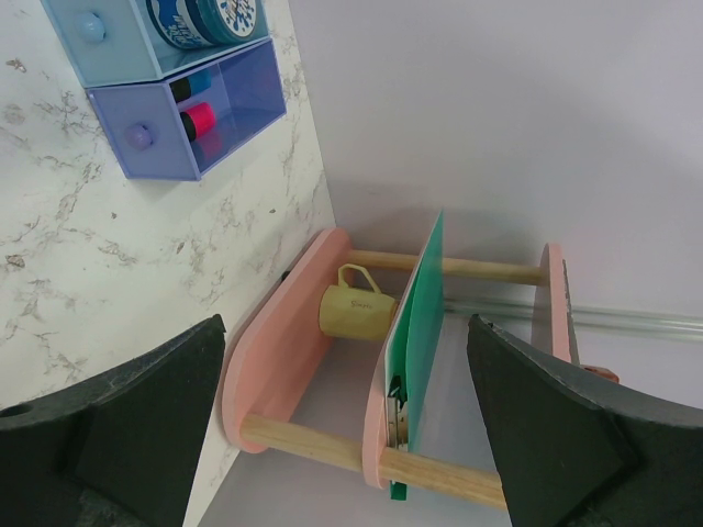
Who's farther from the camera here, the spot at x=625, y=283 or the spot at x=549, y=343?
spot at x=625, y=283
How much distance separates the camera from the spot at x=424, y=383, in cm? No need to be exact. Leave out the unit.
58
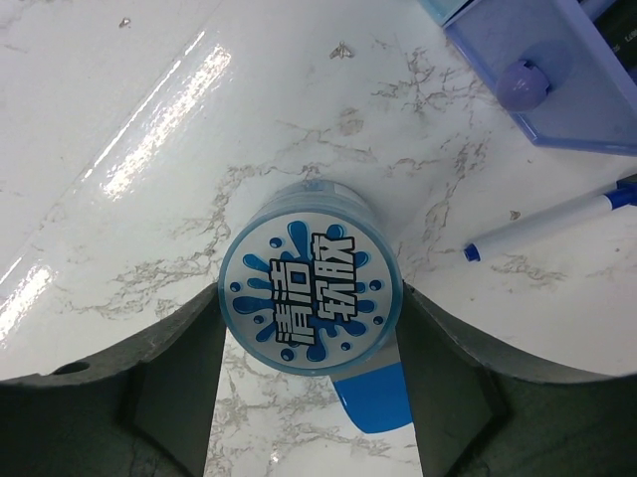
Who's farther from the camera here, the spot at x=414, y=119 or the spot at x=149, y=303?
spot at x=149, y=303
How much distance separates the camera from the spot at x=54, y=196, in cm? No need to be exact. Leave out the unit.
20
